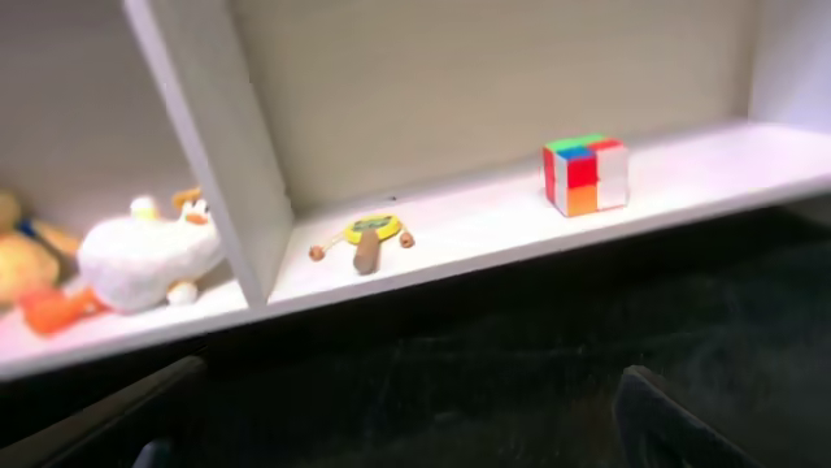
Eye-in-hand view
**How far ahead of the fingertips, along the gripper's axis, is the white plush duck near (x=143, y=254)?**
about 19 centimetres

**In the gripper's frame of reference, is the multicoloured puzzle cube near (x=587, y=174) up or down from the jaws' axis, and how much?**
4 centimetres down

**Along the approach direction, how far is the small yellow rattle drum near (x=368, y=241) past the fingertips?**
about 24 centimetres

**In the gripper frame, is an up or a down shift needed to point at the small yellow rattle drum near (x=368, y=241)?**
down

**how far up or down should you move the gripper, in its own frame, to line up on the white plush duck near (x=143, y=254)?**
8 centimetres down

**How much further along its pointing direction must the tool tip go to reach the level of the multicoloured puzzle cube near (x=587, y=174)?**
about 25 centimetres

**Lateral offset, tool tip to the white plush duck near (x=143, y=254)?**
20 centimetres left

